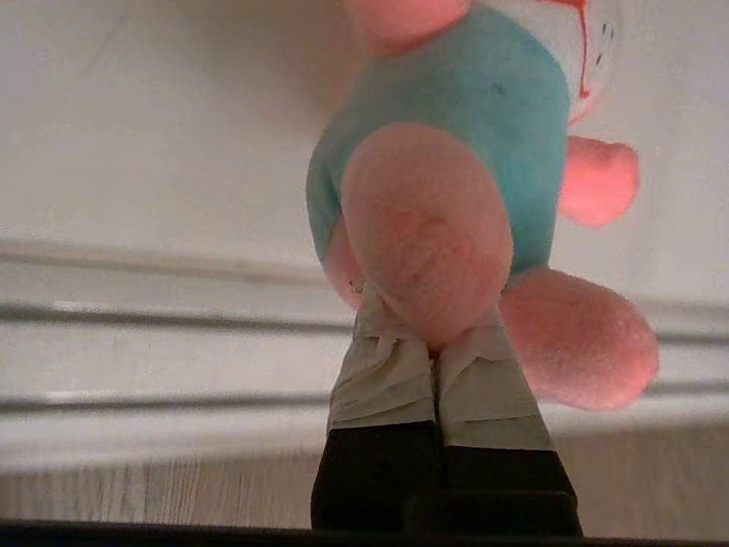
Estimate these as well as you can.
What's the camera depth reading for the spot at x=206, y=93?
24.1 cm

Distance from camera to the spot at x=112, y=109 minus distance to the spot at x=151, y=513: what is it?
-10.2 cm

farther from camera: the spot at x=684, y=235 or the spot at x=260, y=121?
the spot at x=684, y=235

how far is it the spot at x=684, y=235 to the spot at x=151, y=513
44.8 cm

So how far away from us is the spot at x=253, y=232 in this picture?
26.2 cm

